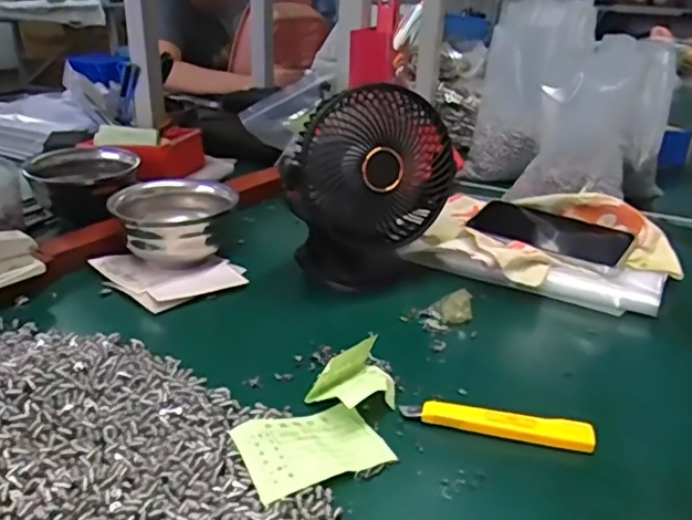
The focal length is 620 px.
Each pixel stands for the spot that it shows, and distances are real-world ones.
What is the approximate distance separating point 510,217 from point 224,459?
47.5 cm

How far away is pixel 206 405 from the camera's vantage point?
435 millimetres

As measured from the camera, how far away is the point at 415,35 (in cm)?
100.7

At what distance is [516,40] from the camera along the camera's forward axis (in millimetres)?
849

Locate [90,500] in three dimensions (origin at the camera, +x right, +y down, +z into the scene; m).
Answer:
(-0.144, 0.136, 0.348)

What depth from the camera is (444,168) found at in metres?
0.582

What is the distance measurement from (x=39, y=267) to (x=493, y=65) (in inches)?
26.71

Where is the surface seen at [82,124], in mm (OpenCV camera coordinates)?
(-436, -224, 1021)

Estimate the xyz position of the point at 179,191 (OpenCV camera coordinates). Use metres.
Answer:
(-0.179, -0.073, 0.666)

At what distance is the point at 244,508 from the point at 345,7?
571 mm

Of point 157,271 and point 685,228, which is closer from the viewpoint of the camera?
point 157,271

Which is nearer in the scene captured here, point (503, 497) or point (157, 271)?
point (503, 497)

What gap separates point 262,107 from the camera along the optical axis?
33.32 inches

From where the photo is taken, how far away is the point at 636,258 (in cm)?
62.1

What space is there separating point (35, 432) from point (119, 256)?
0.263 meters

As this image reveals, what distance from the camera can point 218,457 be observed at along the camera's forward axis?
0.391 metres

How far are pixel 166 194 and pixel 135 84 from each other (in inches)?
11.71

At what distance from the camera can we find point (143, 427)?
412 millimetres

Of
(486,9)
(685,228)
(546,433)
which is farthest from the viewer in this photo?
(486,9)

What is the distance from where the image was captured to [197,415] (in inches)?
16.56

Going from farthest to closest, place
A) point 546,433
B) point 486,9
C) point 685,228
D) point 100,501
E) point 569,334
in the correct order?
point 486,9
point 685,228
point 569,334
point 546,433
point 100,501

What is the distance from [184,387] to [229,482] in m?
0.098
